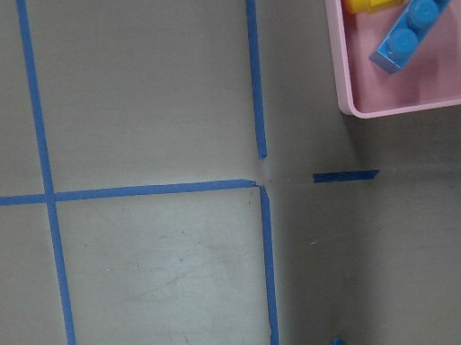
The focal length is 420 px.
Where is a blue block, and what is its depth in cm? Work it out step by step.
Location: (399, 45)
Edges: (401, 16), (426, 35)
Span in pixels = √((426 - 401)² + (35 - 16)²) = 31 px
Actual span ≈ 3.0 cm
Distance = focal length × actual span / span in pixels = 420 × 3.0 / 31 = 40.6 cm
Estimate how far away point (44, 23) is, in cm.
43.7
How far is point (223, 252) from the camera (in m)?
0.48
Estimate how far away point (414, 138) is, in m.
0.46
